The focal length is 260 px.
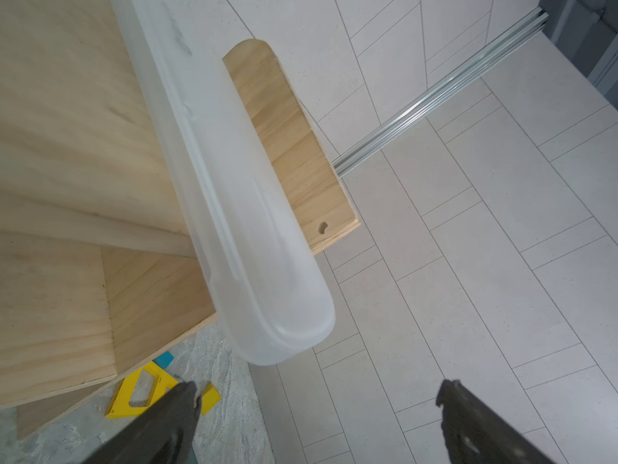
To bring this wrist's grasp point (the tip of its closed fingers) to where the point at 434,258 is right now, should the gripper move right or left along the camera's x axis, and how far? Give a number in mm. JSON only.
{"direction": "right", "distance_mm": 282}

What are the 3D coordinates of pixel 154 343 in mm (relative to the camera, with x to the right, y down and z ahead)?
(-138, 94, 235)

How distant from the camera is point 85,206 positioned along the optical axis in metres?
0.089

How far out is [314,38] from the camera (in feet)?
1.360

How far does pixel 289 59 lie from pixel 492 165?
0.463 meters

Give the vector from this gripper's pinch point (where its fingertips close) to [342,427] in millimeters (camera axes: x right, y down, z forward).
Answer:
(77, 391, 517)

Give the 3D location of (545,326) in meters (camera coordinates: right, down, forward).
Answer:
(0.456, 0.170, 0.472)

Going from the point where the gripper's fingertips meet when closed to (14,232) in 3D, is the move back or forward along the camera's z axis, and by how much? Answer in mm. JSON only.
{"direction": "back", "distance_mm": 18}

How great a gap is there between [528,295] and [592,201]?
0.655ft

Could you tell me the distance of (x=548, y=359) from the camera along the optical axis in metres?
0.463

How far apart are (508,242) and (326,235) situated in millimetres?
527

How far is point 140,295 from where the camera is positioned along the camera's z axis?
254mm

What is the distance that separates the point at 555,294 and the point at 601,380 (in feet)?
0.486

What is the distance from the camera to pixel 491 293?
51.9 cm

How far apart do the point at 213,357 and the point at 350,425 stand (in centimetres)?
36.0

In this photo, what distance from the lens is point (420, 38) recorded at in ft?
1.561

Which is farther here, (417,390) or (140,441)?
(417,390)

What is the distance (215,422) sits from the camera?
0.517 metres

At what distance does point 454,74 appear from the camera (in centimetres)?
56.8

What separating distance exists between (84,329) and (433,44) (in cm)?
66.1

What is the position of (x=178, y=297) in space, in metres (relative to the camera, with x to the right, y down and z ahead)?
(-0.110, 0.053, 0.224)

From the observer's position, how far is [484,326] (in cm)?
51.5

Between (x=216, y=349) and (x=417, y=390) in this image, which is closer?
(x=417, y=390)

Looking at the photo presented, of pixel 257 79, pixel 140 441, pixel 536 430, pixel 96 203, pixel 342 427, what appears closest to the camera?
pixel 140 441

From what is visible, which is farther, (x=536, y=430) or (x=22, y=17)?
(x=536, y=430)

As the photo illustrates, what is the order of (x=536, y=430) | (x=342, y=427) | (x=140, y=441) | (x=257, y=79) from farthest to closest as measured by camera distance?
(x=342, y=427)
(x=536, y=430)
(x=257, y=79)
(x=140, y=441)

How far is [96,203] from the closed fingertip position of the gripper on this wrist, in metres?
0.099
